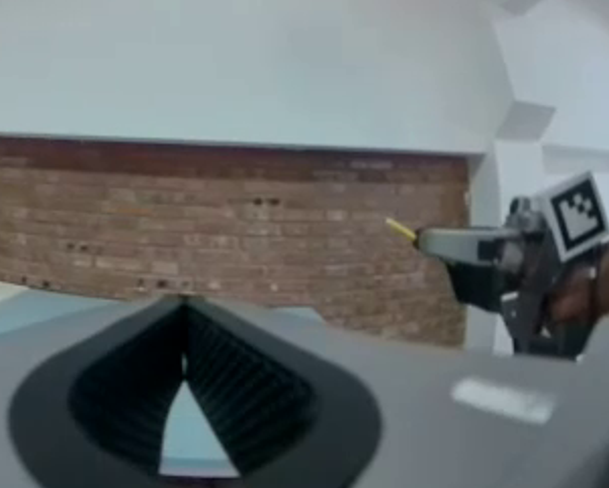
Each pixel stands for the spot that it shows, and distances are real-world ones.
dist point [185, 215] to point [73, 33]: 91.0 centimetres
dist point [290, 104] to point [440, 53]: 86.0 centimetres
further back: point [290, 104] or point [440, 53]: point [440, 53]
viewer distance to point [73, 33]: 78.4 centimetres
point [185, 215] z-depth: 115.5 centimetres
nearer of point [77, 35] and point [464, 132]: point [77, 35]
